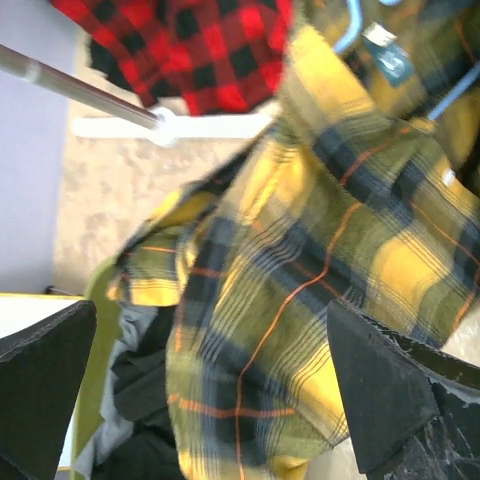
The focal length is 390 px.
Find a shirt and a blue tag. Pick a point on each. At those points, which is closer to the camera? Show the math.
Shirt: at (345, 204), depth: about 26.3 cm
Blue tag: at (390, 57), depth: about 23.2 cm
Depths: 23.2 < 26.3
Closer: blue tag
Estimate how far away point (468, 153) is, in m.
0.30
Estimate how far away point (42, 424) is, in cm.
10.5
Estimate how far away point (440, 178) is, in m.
0.29
